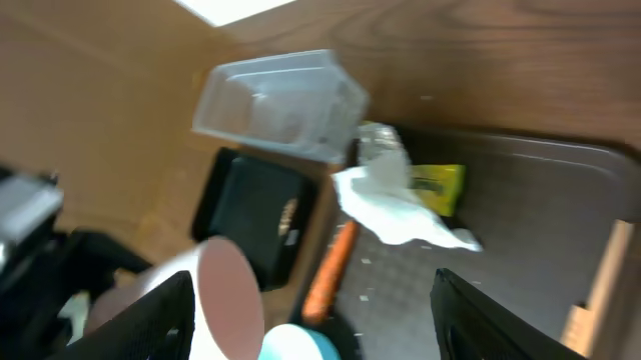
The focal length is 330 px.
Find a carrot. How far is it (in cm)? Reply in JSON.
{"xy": [318, 299], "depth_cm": 39.2}
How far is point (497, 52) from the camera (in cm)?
35.0
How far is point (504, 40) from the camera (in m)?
0.347
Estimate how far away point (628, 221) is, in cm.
24.2
